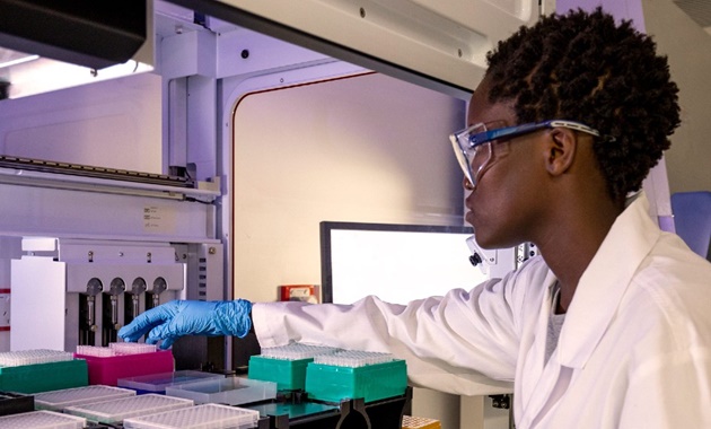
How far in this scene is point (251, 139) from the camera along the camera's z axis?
283 centimetres

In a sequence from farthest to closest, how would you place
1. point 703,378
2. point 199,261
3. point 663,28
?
point 663,28, point 199,261, point 703,378

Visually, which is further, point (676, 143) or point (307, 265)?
point (676, 143)

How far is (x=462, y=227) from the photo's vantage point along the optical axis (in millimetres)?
3412

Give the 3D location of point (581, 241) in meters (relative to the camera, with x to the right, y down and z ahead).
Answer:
(0.39, 0.05, 1.31)

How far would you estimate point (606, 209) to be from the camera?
1299mm

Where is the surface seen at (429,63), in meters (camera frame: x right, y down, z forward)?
(0.15, -0.30, 1.49)

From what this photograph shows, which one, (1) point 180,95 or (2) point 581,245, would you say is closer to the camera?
(2) point 581,245

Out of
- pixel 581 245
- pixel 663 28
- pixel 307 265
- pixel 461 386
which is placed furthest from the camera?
pixel 663 28

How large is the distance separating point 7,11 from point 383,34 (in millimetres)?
660

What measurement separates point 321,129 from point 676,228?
1.76 metres

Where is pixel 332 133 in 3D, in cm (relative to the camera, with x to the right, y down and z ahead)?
(-10, -34, 320)

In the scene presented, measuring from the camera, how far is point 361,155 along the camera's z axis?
3350 millimetres

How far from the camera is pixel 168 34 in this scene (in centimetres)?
279

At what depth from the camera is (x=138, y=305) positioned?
225cm

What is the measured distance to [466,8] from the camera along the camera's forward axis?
1.50 m

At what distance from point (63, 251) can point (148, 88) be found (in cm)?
85

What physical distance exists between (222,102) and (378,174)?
0.90 meters

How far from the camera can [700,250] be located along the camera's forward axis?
3.40 metres

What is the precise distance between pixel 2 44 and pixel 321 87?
2.25m

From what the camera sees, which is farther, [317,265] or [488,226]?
[317,265]

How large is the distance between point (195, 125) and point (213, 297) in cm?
65

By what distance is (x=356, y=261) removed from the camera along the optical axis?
2.91 m
